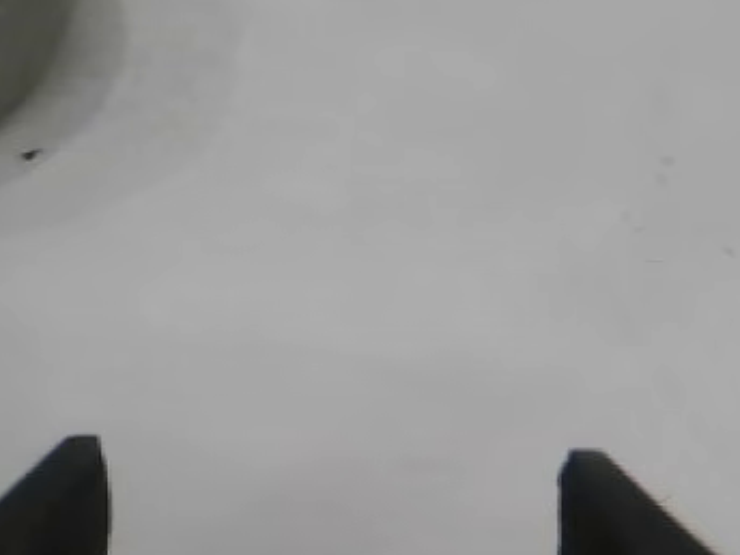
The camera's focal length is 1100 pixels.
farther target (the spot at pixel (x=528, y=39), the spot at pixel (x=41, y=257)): the spot at pixel (x=528, y=39)
